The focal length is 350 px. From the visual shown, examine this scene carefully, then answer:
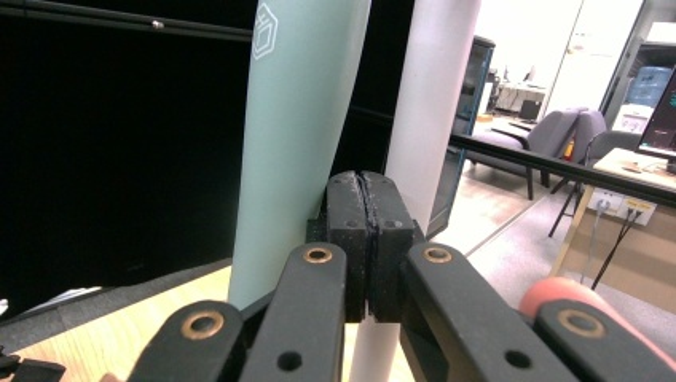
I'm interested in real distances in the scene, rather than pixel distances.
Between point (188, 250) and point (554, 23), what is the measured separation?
457.9 centimetres

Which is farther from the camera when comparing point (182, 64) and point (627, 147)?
point (627, 147)

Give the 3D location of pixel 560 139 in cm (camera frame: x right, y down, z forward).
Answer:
(179.0, -41.3, 275.7)

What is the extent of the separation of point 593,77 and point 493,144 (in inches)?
151.76

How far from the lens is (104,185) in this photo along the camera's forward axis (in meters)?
1.024

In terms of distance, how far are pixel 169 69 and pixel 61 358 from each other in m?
0.848

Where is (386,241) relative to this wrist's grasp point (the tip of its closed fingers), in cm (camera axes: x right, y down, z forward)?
(0.3, 0.5, -3.2)

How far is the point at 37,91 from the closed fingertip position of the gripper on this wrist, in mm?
1056

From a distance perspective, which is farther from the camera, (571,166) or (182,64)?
(182,64)

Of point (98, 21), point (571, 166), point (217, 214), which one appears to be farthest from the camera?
point (217, 214)

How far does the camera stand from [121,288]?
135.2 cm

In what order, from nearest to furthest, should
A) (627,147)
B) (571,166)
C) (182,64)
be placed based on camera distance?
1. (571,166)
2. (182,64)
3. (627,147)

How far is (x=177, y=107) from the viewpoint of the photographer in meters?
1.082

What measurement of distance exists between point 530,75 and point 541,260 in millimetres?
3113

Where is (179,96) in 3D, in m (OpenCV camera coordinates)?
(-0.489, -0.293, 1.071)

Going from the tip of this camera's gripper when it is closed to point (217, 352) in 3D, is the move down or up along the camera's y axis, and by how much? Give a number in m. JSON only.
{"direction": "down", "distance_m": 0.017}

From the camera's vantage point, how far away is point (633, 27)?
11.665 feet

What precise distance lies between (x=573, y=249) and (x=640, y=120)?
10.446ft

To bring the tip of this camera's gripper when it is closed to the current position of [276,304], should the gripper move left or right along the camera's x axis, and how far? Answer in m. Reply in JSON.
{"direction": "left", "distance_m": 0.019}

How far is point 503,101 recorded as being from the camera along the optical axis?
4550 mm

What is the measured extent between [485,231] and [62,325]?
224.6 centimetres

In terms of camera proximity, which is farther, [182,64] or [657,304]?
[657,304]

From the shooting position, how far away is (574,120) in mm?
2703

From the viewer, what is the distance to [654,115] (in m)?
1.287

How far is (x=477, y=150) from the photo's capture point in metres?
1.068

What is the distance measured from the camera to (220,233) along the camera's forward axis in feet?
4.594

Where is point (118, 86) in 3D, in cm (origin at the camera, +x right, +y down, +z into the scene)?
(-59.9, -28.6, 94.5)
